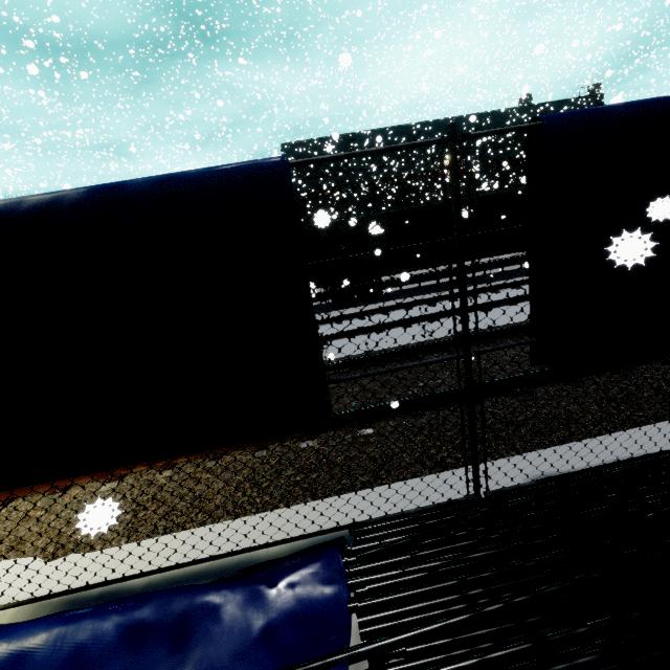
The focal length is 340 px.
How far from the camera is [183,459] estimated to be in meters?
4.46

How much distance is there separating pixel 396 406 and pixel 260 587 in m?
2.62

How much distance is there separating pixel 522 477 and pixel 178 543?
3512mm

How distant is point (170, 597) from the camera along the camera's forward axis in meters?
2.48

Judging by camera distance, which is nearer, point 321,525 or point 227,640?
point 227,640

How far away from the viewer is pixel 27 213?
2.06 metres

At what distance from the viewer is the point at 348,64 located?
12.4ft

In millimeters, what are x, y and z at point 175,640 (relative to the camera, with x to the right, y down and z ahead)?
(-1097, 2098, 2303)

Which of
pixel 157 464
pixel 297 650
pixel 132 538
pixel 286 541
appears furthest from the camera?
pixel 157 464

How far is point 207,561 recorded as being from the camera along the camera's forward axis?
2.89 m

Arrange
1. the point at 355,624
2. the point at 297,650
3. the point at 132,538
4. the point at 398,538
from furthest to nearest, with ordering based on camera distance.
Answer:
the point at 132,538, the point at 398,538, the point at 355,624, the point at 297,650

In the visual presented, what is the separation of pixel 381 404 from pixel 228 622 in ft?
9.35

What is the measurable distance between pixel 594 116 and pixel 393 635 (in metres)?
3.68

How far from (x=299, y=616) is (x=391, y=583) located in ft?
2.25

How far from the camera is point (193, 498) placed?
382 cm

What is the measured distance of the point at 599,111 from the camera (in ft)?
7.61

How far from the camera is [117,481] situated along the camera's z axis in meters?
4.27

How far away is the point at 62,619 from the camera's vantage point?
2.37 meters

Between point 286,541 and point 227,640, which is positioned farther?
point 286,541

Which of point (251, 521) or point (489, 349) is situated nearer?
point (489, 349)

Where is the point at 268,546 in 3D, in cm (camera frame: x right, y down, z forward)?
(-58, 185, 292)

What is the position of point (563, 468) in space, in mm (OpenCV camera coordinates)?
(2330, 1360, 3412)

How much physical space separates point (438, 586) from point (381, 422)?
2.32m
